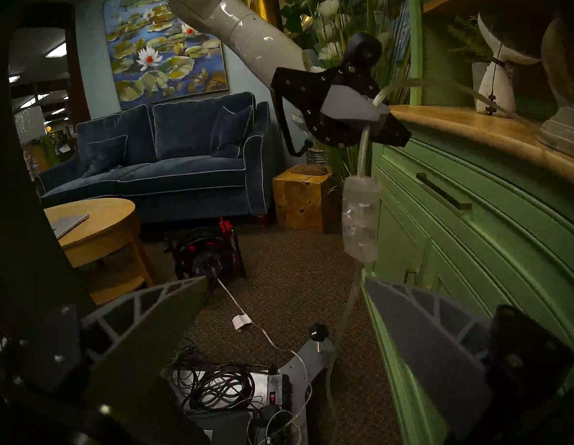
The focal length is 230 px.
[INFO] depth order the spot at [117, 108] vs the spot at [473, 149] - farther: The spot at [117, 108]
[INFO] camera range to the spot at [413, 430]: 49.2 cm
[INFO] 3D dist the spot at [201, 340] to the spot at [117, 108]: 257.3 cm
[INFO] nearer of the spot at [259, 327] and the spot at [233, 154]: The spot at [259, 327]
